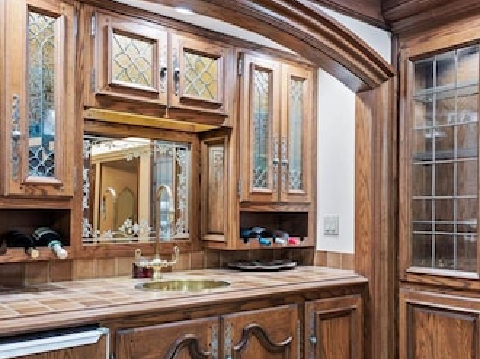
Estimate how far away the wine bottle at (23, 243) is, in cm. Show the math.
Edge pixels: (2, 237), (39, 253)
Real size ≈ 18.8 cm
Size in the image = √((39 − 2)² + (253 − 237)²) = 40 px
Focal length ≈ 510 px
Depth = focal length × real size / size in the image = 510 × 18.8 / 40 = 239.7 cm
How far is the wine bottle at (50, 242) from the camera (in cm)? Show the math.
Edge pixels: (31, 233), (68, 253)
Real size ≈ 20.3 cm
Size in the image = √((68 − 31)² + (253 − 233)²) = 42 px
Depth = focal length × real size / size in the image = 510 × 20.3 / 42 = 246.5 cm
